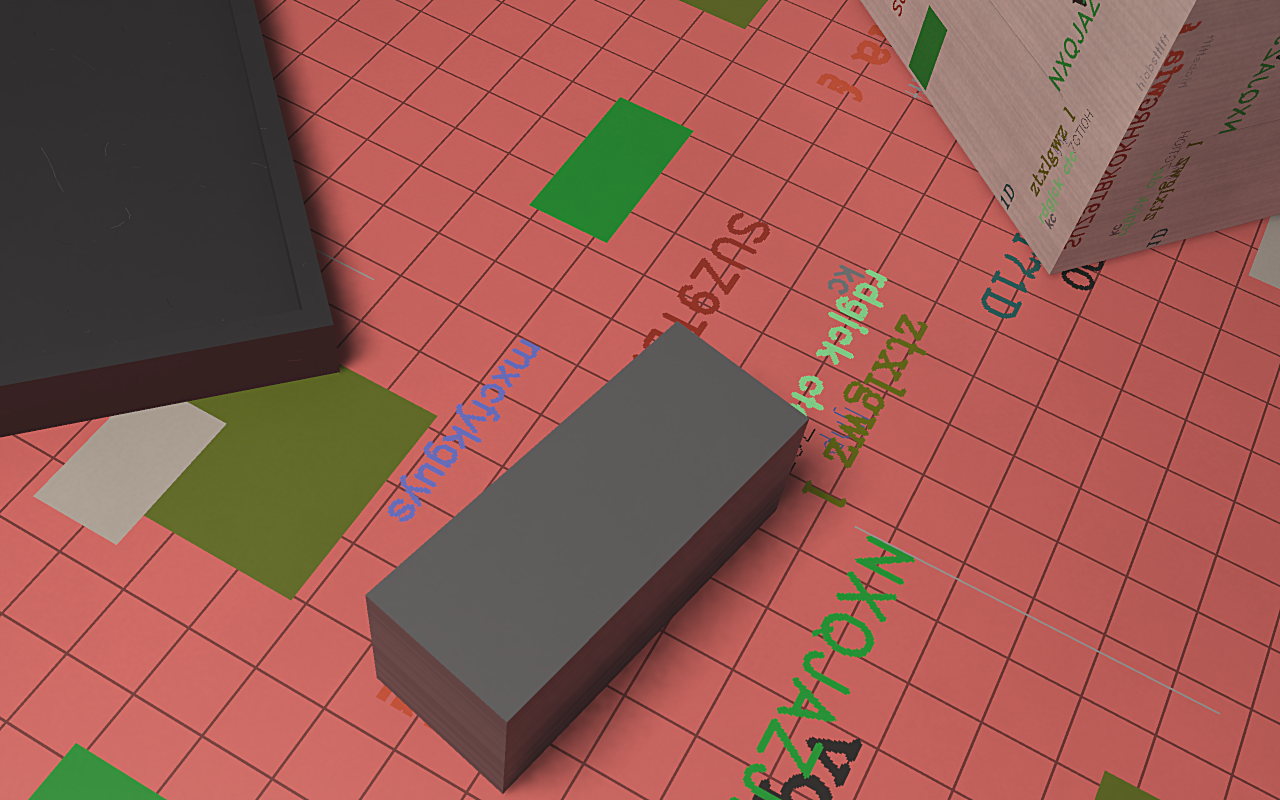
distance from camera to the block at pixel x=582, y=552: 0.183 m
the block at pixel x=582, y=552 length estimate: 0.067 m
